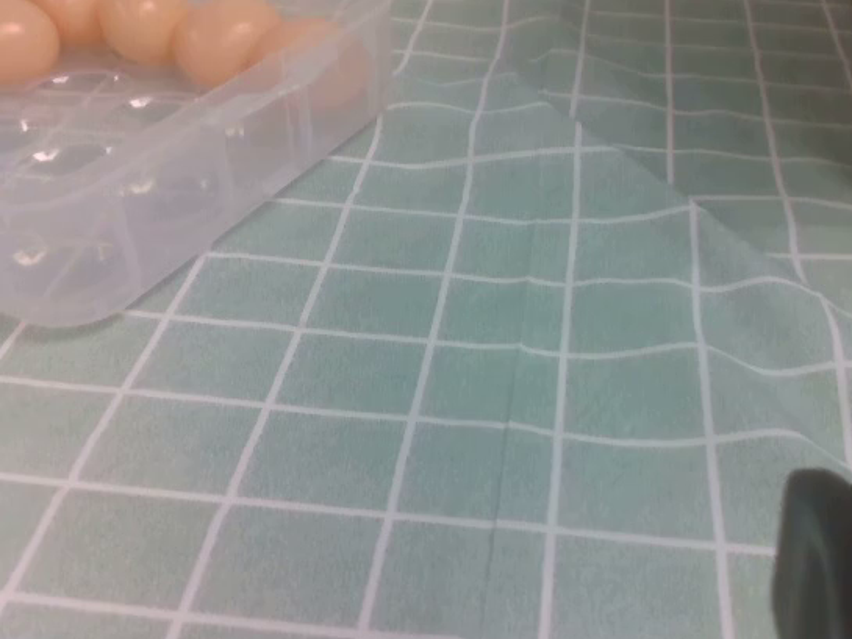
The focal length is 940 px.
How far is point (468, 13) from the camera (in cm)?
54.5
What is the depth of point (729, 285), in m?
0.354
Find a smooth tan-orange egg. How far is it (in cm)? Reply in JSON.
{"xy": [141, 11], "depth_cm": 45.3}
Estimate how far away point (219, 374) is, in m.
0.316
